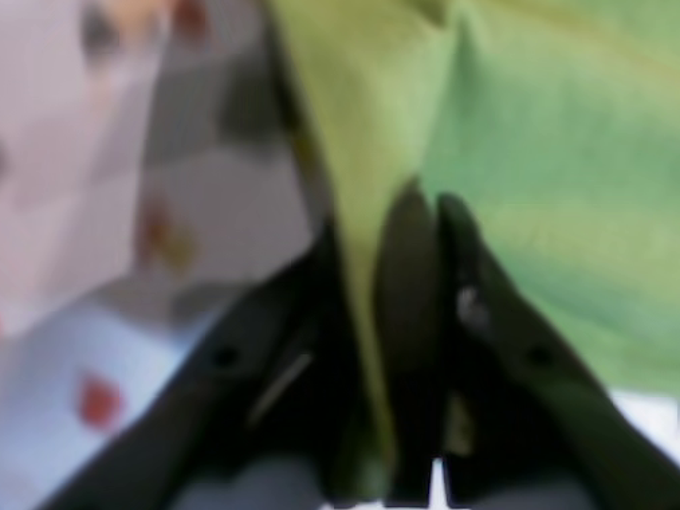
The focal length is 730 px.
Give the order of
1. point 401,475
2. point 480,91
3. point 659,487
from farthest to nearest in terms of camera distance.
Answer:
point 480,91
point 401,475
point 659,487

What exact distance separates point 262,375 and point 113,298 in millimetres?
42

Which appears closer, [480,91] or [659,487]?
[659,487]

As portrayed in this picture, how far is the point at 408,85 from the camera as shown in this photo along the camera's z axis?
115 mm

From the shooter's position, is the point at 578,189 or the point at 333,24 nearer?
the point at 333,24

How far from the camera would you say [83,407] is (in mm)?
119

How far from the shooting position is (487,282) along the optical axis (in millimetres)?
100

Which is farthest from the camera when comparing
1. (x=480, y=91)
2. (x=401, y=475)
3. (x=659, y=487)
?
(x=480, y=91)

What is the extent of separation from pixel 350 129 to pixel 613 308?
67 millimetres

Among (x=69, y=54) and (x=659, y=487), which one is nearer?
(x=659, y=487)

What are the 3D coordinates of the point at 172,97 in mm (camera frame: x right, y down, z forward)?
(-25, -24, 114)

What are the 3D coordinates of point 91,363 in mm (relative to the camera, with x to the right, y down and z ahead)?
(-39, 17, 118)

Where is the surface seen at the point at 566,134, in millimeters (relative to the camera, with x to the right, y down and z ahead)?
(41, -22, 130)

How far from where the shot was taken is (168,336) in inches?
4.76

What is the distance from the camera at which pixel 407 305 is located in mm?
98

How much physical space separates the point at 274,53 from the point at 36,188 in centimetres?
4.1

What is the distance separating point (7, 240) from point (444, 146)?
7.0 centimetres

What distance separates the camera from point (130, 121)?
11.3cm

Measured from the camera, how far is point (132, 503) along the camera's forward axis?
0.067 m

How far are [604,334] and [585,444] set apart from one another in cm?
7.7

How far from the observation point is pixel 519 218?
13.3cm

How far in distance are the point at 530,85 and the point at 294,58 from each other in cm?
4.1

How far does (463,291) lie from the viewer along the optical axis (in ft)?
0.326
